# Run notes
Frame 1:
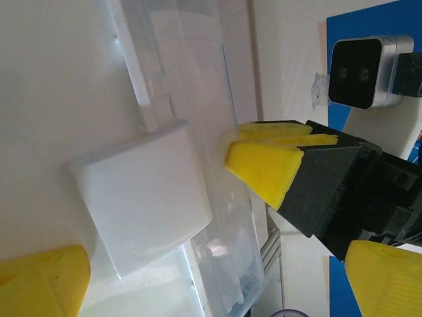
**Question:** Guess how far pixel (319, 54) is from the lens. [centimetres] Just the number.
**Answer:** 52.8

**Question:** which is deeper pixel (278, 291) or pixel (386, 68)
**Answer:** pixel (278, 291)

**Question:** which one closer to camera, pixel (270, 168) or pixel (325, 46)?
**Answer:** pixel (270, 168)

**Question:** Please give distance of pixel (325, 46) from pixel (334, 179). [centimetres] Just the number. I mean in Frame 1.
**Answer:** 47.2

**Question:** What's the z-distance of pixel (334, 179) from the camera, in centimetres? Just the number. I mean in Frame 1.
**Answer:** 14.2

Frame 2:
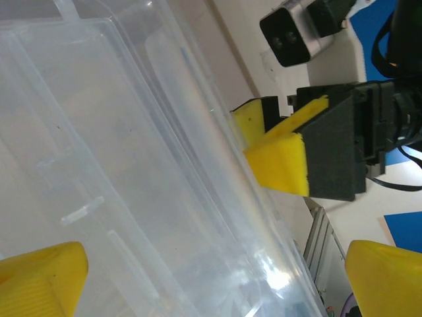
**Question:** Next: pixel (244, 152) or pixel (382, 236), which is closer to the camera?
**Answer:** pixel (244, 152)

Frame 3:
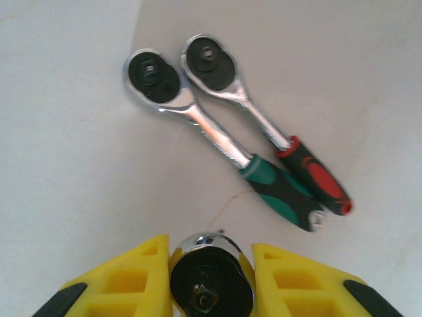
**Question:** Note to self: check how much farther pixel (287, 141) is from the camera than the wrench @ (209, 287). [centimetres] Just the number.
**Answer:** 8.4

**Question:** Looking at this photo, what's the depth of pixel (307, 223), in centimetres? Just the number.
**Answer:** 16.2

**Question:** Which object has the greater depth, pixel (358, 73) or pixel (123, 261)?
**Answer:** pixel (358, 73)

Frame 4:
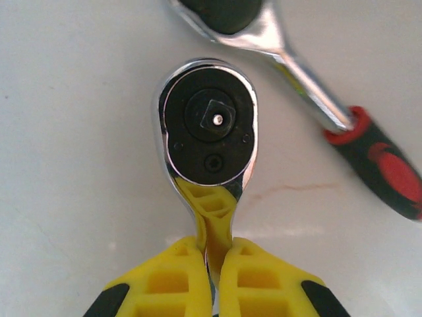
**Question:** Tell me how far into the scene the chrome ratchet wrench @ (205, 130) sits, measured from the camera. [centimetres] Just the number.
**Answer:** 8.7

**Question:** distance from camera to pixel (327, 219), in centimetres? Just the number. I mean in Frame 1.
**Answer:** 15.4

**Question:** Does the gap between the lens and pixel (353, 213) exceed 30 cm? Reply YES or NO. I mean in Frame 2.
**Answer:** YES

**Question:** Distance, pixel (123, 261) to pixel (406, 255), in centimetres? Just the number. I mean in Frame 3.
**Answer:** 23.3

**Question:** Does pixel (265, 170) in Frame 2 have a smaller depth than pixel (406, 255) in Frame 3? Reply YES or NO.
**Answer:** YES

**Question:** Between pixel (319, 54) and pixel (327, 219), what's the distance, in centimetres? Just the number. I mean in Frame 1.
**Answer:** 47.4

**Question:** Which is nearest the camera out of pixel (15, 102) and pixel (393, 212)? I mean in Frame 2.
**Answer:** pixel (15, 102)

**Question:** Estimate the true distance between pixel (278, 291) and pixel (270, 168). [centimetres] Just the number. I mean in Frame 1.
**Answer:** 71.4

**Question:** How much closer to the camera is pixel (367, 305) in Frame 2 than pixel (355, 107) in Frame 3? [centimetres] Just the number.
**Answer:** 9.9

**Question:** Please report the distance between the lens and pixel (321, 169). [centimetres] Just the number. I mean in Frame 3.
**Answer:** 16.1

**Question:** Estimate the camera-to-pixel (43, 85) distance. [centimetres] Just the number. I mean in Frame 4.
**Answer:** 8.7

